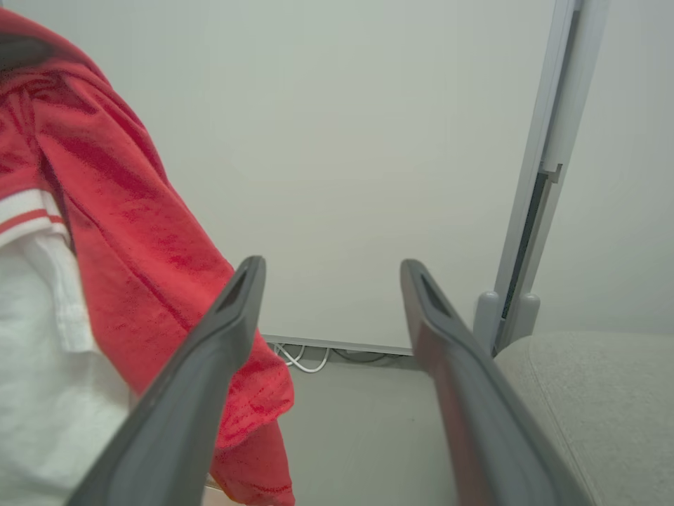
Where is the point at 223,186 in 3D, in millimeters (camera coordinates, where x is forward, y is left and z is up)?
(672, 224, 130)

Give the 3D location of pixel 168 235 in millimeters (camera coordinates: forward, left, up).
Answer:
(143, 71, 7)

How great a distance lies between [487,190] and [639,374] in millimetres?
371

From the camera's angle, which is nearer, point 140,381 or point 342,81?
point 140,381

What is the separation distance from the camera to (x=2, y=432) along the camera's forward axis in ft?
0.41

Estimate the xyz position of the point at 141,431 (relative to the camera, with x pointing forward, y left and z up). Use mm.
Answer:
(58, 33, -31)

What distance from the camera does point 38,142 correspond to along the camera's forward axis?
0.12m

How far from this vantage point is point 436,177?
0.62m

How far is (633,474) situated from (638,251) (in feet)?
1.75

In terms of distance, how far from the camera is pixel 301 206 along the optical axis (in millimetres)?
670

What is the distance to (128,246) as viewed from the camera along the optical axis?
0.13 m

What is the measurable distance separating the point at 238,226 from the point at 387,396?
484 millimetres

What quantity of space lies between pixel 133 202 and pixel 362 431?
66.1 cm

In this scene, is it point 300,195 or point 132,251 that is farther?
point 300,195

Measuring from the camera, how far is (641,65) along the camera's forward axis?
19.81 inches

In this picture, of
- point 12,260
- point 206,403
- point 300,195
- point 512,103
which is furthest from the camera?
point 300,195

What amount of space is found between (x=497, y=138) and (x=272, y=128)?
0.39m

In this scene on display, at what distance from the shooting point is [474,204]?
629 mm

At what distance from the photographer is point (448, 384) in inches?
2.80

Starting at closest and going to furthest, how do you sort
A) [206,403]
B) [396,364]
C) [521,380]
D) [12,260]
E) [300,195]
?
[206,403], [12,260], [521,380], [300,195], [396,364]

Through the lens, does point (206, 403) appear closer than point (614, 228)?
Yes

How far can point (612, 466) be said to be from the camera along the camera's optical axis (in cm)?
25.2

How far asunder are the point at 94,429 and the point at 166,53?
64.5 cm
